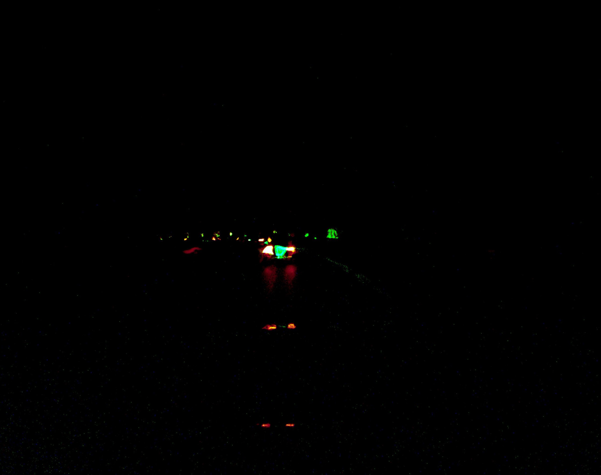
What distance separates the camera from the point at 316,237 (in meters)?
31.1

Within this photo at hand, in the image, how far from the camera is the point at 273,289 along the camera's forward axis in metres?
6.88

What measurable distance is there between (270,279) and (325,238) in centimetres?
2048

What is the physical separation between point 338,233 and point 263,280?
20.9m

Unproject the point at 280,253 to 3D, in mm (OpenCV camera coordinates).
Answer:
(-1322, 946, 12325)

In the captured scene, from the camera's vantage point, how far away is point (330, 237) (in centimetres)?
2815

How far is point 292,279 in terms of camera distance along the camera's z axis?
8.16 m

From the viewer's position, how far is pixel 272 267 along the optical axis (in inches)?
460

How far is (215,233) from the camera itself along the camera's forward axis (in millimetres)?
72478

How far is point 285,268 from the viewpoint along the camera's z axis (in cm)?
1118

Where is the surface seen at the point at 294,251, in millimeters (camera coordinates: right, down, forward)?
(-569, 816, 12410)

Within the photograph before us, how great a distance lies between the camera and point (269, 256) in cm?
1224

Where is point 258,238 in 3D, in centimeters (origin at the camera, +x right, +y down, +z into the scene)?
(-1139, 62, 5594)

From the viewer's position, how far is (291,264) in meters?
12.2
